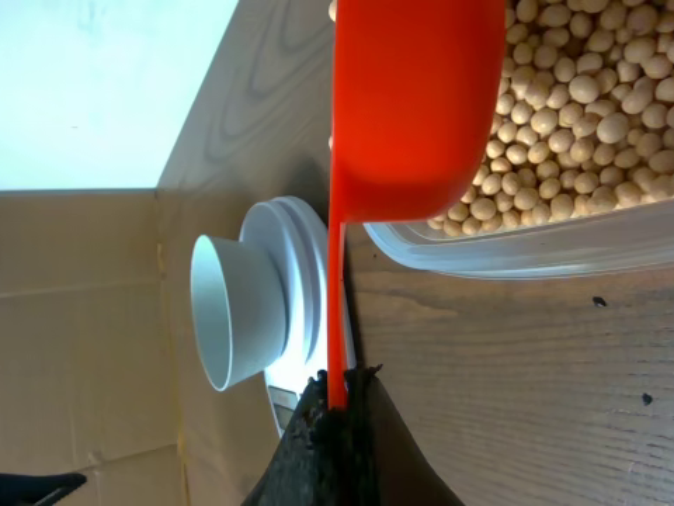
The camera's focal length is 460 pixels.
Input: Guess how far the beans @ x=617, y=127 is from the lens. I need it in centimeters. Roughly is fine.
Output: Approx. 12 centimeters
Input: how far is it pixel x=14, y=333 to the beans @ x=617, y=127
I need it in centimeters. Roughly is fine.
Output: Approx. 112 centimeters
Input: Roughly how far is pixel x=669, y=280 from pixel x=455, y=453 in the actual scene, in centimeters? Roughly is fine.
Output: Approx. 15 centimeters
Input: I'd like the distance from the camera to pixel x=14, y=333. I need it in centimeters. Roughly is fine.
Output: Approx. 93 centimeters
